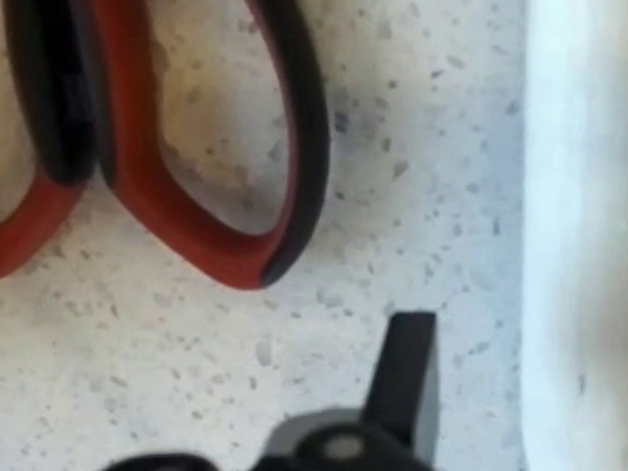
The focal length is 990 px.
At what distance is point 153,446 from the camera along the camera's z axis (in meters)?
0.251

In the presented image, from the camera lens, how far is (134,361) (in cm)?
24.1

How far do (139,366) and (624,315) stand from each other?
122mm

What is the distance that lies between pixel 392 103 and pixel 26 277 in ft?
0.314

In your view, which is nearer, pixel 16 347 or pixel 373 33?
pixel 373 33

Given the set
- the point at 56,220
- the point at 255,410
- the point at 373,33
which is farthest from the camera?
the point at 255,410

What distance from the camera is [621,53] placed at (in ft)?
0.478

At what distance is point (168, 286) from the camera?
0.752 feet

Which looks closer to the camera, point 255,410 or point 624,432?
point 624,432

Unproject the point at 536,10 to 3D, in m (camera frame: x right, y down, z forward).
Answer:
(0.035, -0.036, 0.154)

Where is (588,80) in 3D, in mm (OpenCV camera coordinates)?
(42, -24, 149)

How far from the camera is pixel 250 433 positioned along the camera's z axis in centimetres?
24.2

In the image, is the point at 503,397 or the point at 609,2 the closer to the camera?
the point at 609,2

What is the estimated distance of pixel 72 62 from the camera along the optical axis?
20.0cm

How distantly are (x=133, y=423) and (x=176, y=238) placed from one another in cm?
6.4

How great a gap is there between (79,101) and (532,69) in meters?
0.089

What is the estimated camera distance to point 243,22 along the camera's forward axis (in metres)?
0.198

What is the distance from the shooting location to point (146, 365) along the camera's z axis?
0.240m

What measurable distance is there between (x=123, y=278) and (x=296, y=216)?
54 millimetres

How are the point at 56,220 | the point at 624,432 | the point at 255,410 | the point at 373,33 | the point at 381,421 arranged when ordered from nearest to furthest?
1. the point at 381,421
2. the point at 624,432
3. the point at 373,33
4. the point at 56,220
5. the point at 255,410

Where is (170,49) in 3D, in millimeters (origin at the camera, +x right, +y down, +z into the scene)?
(-27, -37, 205)

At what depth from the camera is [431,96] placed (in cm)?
19.3
